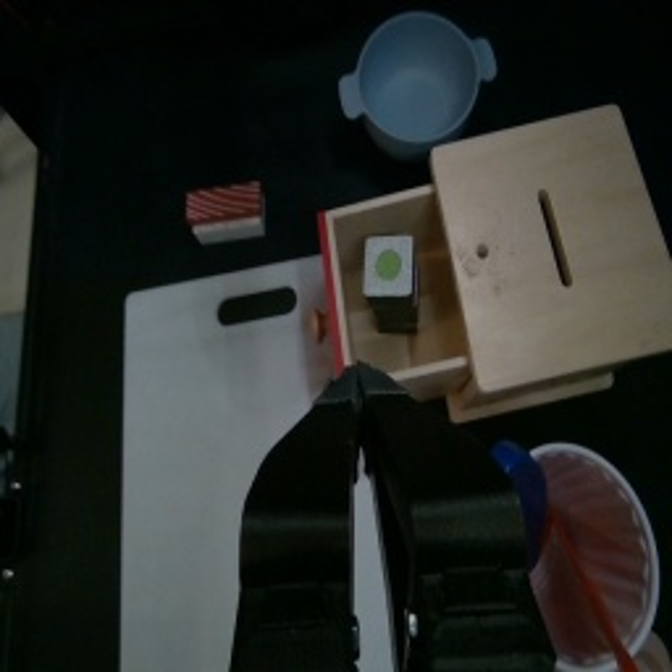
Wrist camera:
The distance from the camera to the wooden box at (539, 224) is 31.6 centimetres.
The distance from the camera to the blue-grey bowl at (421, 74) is 48.2 centimetres.
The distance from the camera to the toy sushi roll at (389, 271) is 32.8 centimetres.
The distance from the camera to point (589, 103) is 46.5 centimetres.
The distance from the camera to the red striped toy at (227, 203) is 43.6 centimetres.
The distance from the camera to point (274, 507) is 7.2 centimetres.
